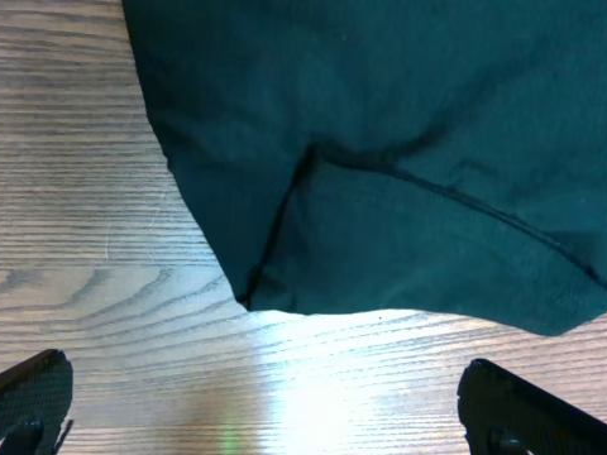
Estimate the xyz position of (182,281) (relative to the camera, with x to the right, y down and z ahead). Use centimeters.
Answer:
(-5.8, 2.6, 19.3)

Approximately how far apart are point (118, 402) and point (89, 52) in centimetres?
19.4

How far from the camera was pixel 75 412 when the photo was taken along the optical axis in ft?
0.765

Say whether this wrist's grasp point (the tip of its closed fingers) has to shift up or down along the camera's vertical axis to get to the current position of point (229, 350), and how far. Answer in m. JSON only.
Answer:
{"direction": "down", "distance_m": 0.033}

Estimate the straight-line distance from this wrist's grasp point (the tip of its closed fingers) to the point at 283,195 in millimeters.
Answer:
92

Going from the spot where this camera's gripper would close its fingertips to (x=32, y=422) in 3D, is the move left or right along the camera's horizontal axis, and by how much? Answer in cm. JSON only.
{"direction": "left", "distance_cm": 4.5}

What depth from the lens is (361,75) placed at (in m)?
0.152

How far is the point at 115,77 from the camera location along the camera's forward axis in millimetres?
143

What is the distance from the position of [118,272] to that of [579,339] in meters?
0.256

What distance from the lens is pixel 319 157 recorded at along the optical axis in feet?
0.548

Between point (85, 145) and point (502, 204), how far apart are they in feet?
0.585

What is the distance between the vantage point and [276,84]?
15.0 cm

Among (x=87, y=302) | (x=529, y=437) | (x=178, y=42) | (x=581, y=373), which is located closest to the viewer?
(x=529, y=437)

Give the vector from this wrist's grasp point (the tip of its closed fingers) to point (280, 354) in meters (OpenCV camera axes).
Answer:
(-0.004, 0.036, 0.132)

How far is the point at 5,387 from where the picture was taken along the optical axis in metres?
0.068

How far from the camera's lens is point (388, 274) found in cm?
19.4

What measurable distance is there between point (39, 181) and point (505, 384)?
173mm

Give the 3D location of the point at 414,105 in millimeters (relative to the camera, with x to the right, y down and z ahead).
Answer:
(42, -47, 161)

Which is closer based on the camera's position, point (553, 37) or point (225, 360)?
point (553, 37)

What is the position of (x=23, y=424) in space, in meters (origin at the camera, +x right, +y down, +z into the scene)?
(-0.054, 0.038, 0.074)

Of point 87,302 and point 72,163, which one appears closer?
point 72,163

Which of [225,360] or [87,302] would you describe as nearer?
[87,302]

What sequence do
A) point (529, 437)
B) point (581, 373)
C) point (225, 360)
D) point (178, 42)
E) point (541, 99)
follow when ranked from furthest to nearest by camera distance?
point (581, 373), point (225, 360), point (541, 99), point (178, 42), point (529, 437)

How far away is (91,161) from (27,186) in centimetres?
3.1

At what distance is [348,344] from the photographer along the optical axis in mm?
229

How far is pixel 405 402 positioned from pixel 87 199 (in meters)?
0.218

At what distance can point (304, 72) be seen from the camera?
0.149 metres
